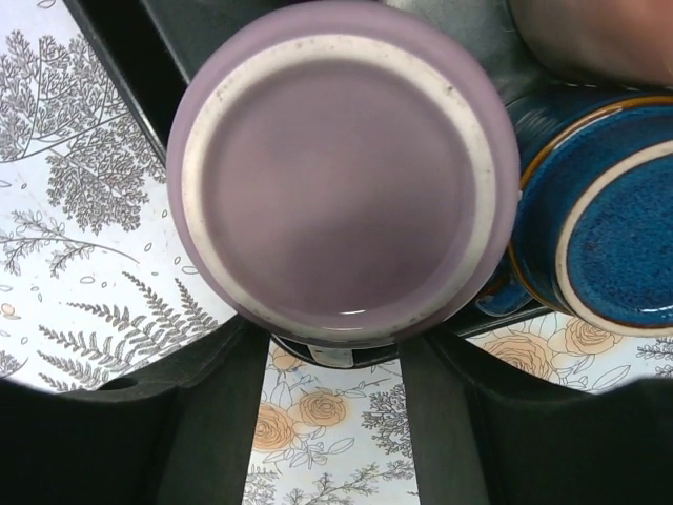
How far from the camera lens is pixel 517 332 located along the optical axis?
0.201 meters

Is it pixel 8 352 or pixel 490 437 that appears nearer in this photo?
pixel 490 437

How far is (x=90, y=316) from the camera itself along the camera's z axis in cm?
22.6

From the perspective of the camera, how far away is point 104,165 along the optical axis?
0.616 feet

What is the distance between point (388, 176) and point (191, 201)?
0.045 meters

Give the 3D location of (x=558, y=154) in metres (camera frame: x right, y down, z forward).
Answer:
(0.056, -0.026, 0.104)

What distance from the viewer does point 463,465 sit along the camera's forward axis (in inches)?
2.83

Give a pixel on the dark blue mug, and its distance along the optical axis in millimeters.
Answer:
[610, 231], 96 millimeters

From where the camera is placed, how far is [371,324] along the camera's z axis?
0.340 ft

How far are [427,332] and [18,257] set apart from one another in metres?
0.220

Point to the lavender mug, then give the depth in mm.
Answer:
(342, 179), 92 mm

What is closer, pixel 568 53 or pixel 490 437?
pixel 490 437

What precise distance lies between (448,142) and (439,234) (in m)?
0.020

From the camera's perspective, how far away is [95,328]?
23.0 centimetres

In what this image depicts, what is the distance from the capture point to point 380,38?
78 millimetres

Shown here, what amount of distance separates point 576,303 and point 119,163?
18.8 cm

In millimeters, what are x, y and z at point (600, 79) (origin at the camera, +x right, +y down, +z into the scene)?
(76, -51, 117)

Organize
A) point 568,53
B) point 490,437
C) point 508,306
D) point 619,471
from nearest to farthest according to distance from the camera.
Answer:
point 619,471
point 490,437
point 568,53
point 508,306

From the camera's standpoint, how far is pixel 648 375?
0.203 meters
